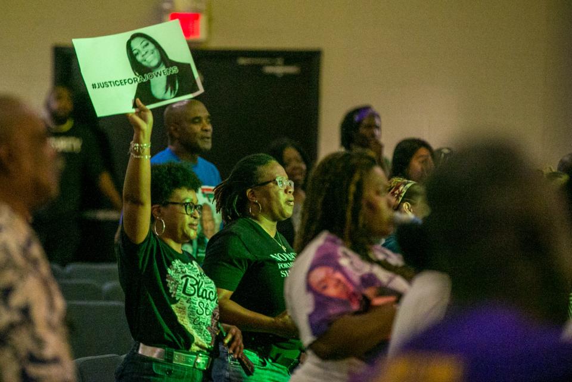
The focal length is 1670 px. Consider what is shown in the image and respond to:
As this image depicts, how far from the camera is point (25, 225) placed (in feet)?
11.0

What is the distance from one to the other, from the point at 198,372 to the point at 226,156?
10.9 m

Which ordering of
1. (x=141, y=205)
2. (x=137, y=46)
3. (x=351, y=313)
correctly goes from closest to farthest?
(x=351, y=313) → (x=141, y=205) → (x=137, y=46)

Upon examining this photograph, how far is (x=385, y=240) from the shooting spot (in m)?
6.09

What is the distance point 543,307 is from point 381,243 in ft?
11.4

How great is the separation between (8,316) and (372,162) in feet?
5.08

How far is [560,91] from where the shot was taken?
15922mm

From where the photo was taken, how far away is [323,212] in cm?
441

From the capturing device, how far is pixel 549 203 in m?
2.65

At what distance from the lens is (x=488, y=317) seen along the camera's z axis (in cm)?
258

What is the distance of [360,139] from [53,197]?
7.16m

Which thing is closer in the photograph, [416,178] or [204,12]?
[416,178]

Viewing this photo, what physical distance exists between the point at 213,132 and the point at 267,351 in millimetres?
10341

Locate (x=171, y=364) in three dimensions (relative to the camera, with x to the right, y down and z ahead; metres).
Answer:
(-0.37, 0.56, 5.44)

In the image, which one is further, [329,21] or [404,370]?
[329,21]

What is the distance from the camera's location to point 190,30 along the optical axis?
16.1 m

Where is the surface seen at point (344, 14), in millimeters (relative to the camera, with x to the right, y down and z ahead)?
(571, -1717, 16266)

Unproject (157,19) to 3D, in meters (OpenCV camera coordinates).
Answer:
(-1.27, -1.68, 16.44)

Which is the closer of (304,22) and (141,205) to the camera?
(141,205)

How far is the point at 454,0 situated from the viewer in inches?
633

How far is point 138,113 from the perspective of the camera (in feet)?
19.3

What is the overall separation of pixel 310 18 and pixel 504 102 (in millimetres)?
2050

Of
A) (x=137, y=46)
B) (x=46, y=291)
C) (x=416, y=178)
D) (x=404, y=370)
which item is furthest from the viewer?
(x=416, y=178)
